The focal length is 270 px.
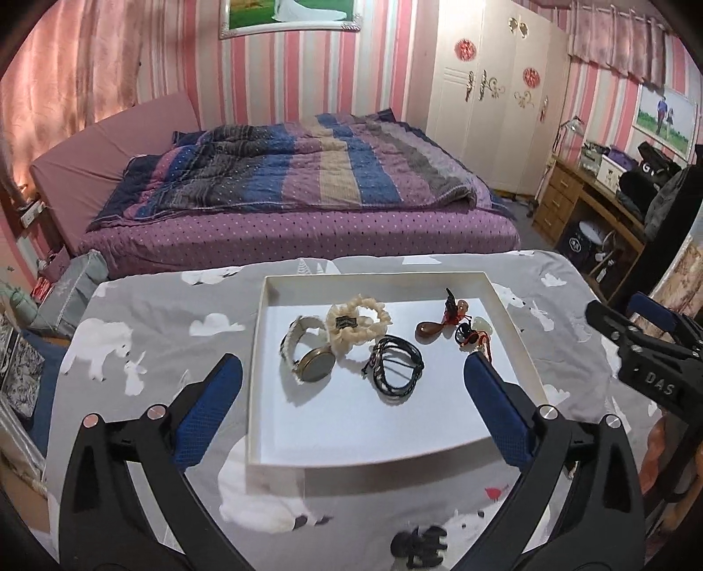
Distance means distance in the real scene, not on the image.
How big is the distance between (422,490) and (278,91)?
2934 mm

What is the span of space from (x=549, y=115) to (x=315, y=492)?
3.28 meters

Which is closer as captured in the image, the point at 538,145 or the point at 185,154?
the point at 185,154

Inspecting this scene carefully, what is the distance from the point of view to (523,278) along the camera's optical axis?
1.430 feet

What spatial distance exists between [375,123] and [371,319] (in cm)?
232.8

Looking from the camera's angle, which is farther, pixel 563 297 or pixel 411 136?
pixel 411 136

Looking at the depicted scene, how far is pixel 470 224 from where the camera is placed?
108.2cm

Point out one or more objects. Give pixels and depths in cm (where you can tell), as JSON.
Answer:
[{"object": "grey polar-bear cloth", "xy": [145, 307], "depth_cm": 32.8}, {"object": "cream beaded bracelet", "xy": [360, 323]}, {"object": "watch", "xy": [307, 359], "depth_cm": 26.2}, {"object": "brown pendant", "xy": [433, 330], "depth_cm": 33.7}, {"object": "black cord bracelet", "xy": [397, 366]}, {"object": "shallow white tray", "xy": [337, 424], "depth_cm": 25.2}]

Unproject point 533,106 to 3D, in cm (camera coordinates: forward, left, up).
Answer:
(180.8, -179.8, 171.8)

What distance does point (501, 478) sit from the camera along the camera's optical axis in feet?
0.66

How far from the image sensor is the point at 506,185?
246.8 centimetres

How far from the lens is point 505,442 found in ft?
0.22

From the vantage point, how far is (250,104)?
7.143 ft

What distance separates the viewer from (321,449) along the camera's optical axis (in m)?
0.23

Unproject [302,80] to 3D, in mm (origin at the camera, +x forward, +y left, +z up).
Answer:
(2087, 471, 1942)

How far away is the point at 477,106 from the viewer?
73.59 inches

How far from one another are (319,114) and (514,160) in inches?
80.42

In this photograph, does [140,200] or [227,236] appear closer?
[227,236]
